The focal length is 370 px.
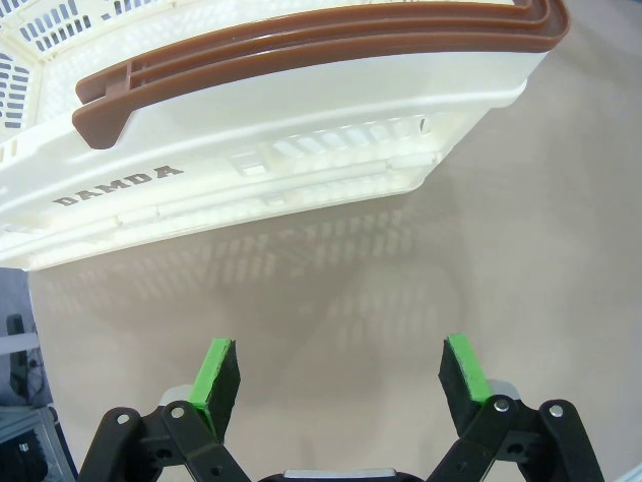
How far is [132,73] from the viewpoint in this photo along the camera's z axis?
0.082 metres

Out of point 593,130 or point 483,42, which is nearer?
point 483,42

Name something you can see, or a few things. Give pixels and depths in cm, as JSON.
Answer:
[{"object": "bare table", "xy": [484, 260], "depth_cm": 27.8}, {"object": "basket", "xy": [300, 108], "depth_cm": 11.2}]

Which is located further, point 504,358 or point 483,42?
point 504,358

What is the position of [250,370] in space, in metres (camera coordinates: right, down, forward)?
(-0.055, 0.101, 0.272)

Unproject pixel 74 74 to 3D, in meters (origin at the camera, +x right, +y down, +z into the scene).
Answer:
(-0.264, -0.179, 0.304)

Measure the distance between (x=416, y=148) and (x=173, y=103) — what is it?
5.11 inches

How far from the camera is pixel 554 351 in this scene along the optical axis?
26.8 cm

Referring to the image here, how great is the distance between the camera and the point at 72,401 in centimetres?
27.0

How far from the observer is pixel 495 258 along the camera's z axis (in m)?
0.278

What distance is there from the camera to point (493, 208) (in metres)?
0.282

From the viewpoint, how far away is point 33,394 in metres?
1.094

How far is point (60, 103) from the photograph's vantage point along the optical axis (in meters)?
0.301

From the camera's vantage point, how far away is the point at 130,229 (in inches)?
8.68

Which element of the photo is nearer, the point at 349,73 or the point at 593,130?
the point at 349,73

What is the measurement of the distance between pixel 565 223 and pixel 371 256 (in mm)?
182

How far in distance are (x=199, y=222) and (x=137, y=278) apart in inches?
3.21

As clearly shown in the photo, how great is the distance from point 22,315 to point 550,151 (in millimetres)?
1682
